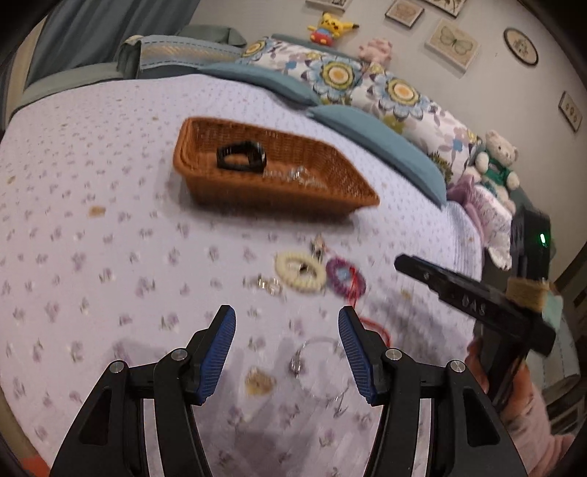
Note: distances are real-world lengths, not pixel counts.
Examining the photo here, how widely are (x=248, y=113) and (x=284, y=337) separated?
69.7 cm

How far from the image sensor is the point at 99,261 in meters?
0.144

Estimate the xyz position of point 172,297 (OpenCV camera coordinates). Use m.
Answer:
(-0.092, 0.036, 0.161)

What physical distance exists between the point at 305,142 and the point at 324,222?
0.173m

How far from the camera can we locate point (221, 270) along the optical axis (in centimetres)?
20.0

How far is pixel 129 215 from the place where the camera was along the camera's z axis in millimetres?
191

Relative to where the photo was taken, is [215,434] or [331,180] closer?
[215,434]

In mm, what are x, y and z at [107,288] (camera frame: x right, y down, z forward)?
(-143, 30, 135)

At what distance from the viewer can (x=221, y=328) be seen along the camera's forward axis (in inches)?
3.76

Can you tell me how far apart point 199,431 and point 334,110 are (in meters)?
0.952

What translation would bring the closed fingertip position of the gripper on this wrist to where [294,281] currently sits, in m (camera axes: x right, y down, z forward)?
(0.006, -0.006, 0.087)

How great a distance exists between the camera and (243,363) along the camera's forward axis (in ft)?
0.490

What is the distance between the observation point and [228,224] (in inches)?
9.71

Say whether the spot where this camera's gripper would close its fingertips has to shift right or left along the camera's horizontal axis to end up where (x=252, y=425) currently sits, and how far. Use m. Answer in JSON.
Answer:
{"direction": "left", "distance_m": 0.024}

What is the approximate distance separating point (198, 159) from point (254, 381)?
301mm

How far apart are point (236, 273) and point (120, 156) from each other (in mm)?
261

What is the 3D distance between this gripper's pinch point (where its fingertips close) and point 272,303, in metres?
0.070

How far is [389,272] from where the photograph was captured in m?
0.299

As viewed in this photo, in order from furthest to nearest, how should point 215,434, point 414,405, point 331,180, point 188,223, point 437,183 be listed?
point 437,183, point 331,180, point 188,223, point 215,434, point 414,405

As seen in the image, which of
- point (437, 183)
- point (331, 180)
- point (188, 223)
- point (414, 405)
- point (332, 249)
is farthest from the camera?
point (437, 183)

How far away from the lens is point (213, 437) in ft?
0.331

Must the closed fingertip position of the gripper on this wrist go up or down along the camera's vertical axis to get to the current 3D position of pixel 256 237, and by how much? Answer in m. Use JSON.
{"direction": "up", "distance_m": 0.050}

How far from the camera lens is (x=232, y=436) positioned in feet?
0.347

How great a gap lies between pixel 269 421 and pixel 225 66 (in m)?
1.258

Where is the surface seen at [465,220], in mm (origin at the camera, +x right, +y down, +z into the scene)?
(577, -99, 570)

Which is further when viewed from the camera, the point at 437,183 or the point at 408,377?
the point at 437,183

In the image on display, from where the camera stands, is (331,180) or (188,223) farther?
(331,180)
